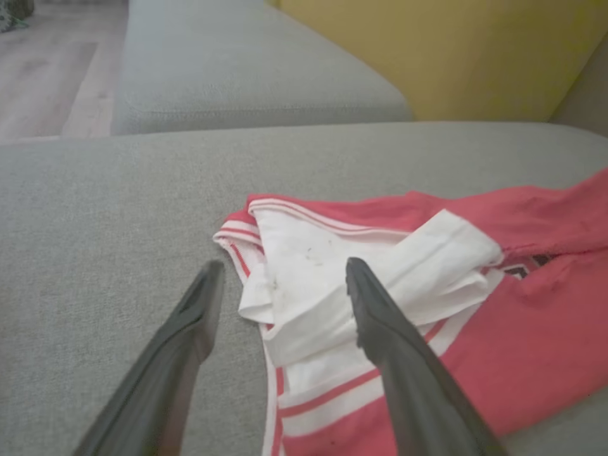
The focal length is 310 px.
The white sleeve seen at [322, 297]: more than 0.3 m from the lens or not? Write 1 for yes and 0 for no.

0

Quick one: depth of the yellow cushion seen at [449, 56], in m? A rough figure will do. Leave out the unit.

0.60

What's the distance from my viewpoint to pixel [296, 62], in m? A rough figure will do. Leave out the unit.

0.62

